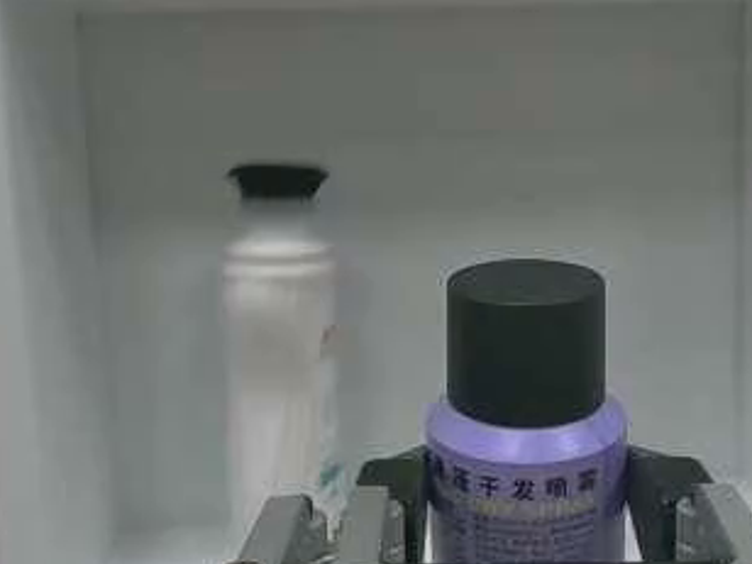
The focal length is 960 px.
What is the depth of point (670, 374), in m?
0.40
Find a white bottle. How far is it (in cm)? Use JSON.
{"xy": [277, 272], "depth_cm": 31.5}
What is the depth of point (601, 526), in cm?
20.0
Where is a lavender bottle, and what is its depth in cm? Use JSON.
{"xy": [528, 435], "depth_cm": 19.4}
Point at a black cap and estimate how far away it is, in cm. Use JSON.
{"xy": [528, 318], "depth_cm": 19.0}
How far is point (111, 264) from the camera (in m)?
0.36
